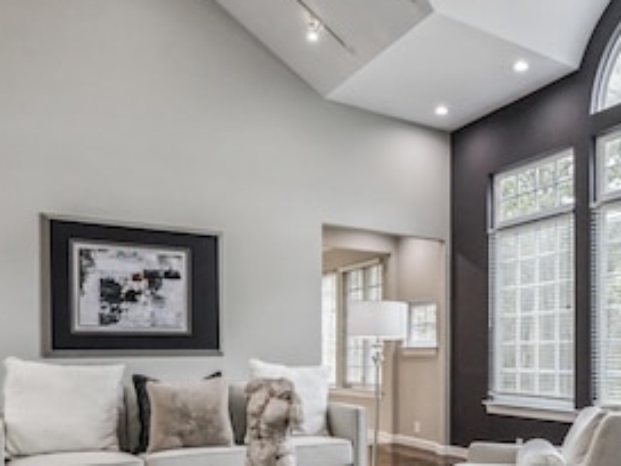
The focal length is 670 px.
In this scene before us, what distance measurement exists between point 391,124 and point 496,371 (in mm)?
2597

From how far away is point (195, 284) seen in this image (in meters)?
5.56

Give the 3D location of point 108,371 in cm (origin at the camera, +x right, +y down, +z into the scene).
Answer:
(-127, 92, 469)

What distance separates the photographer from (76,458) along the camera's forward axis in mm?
4144

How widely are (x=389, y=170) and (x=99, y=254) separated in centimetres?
269

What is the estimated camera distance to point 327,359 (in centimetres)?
849

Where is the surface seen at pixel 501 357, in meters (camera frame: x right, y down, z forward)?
(1.83, 1.19, 6.16)

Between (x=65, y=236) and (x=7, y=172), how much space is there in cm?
54

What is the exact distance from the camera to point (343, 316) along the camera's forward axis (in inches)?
333

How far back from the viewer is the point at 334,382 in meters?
8.32

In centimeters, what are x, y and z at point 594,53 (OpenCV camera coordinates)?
(231, -146, 526)

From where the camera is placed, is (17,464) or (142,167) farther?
(142,167)

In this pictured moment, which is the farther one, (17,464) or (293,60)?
(293,60)

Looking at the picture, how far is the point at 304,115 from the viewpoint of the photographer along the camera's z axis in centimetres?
618

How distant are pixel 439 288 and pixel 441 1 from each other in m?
3.25

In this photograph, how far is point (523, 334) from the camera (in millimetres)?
5938

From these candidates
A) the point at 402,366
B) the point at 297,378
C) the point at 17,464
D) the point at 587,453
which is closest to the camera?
the point at 587,453

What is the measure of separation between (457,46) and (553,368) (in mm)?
2808

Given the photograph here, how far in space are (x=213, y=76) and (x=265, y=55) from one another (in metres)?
0.51

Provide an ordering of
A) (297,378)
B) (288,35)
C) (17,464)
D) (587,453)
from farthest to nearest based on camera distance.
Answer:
(288,35), (297,378), (17,464), (587,453)

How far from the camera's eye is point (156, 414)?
4.44 meters

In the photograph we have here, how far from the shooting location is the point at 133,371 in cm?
524
